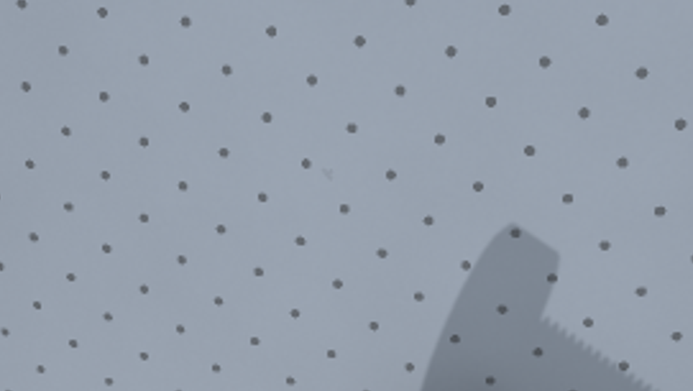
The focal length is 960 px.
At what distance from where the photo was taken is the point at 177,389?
16.9cm

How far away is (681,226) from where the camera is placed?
0.471 feet

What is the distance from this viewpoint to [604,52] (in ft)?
0.448

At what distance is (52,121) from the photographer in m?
0.154

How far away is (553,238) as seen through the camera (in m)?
0.148

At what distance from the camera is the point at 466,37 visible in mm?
139

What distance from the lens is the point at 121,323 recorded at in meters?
0.166
